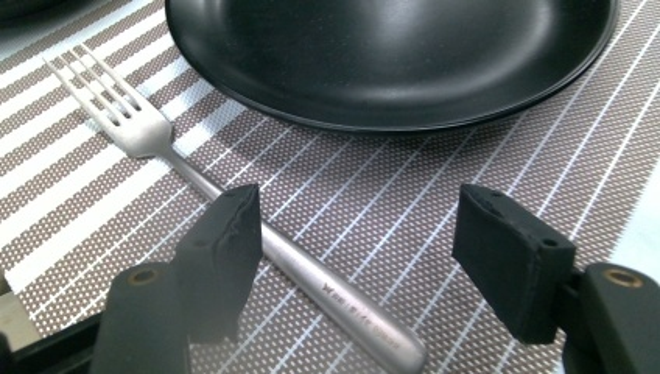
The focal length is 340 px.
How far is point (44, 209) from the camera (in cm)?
13.9
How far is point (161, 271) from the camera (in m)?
0.07
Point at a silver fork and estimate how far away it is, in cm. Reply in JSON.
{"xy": [131, 120], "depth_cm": 15.6}
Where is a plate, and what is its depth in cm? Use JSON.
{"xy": [383, 66], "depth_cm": 15.6}
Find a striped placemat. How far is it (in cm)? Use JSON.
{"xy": [100, 209], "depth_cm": 13.7}
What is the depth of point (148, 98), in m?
0.17
